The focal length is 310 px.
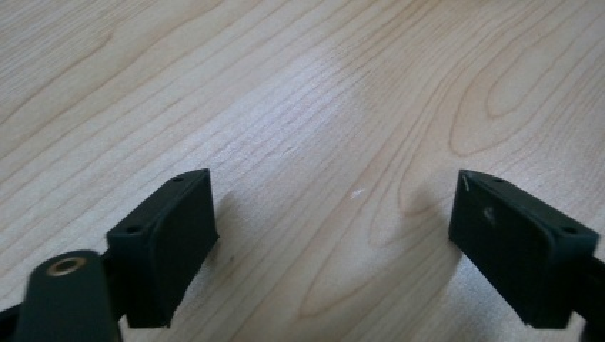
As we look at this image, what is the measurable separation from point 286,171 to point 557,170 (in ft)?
0.31

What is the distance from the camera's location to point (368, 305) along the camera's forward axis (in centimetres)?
9.5

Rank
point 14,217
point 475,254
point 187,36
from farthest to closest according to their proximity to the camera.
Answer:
point 187,36 → point 14,217 → point 475,254

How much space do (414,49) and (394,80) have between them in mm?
17

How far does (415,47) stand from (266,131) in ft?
0.23

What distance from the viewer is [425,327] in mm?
93

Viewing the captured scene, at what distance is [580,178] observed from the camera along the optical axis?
0.354 ft

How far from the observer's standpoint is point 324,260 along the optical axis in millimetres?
99

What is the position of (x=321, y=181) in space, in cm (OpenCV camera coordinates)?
(0.6, 0.3, 10.7)

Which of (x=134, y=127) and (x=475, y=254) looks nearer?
(x=475, y=254)

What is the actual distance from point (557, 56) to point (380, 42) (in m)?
0.07

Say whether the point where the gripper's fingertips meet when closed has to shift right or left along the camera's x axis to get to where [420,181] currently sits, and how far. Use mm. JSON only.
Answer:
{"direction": "right", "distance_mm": 31}

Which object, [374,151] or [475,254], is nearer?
[475,254]

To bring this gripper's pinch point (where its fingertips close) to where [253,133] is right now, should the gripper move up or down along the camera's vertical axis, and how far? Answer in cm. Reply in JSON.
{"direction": "up", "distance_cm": 2.1}

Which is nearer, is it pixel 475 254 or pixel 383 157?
pixel 475 254

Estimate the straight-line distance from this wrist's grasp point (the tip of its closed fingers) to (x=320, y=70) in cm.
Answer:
4.7

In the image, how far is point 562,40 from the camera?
0.12 m

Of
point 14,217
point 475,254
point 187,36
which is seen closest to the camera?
point 475,254

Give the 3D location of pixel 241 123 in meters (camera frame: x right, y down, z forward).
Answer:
(-0.022, -0.018, 0.113)

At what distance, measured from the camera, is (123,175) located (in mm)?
107

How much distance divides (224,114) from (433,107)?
3.06 inches

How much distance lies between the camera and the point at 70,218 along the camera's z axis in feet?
0.34

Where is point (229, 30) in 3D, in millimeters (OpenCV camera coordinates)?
(-30, -57, 125)

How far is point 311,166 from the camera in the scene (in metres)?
0.11

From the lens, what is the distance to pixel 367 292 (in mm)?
96

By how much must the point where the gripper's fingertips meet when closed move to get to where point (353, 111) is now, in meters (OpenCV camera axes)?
(0.009, -0.030, 0.001)
